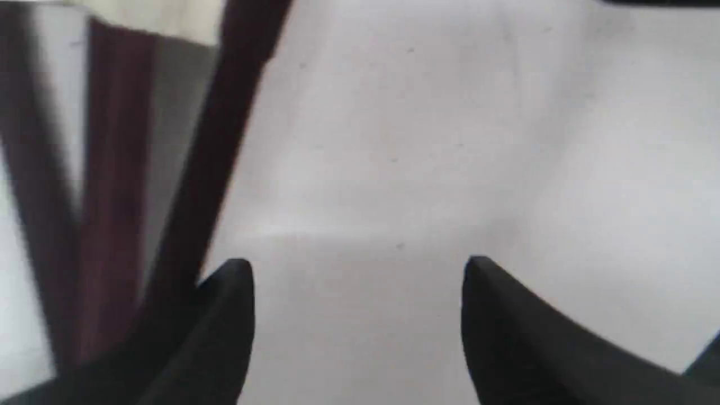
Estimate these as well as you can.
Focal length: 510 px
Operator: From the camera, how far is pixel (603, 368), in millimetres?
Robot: 71
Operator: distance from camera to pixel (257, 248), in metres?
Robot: 0.150
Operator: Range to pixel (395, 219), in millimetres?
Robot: 168
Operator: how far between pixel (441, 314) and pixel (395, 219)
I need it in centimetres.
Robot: 5.0
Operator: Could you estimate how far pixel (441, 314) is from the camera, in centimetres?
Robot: 19.4
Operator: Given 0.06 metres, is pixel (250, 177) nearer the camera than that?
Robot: No
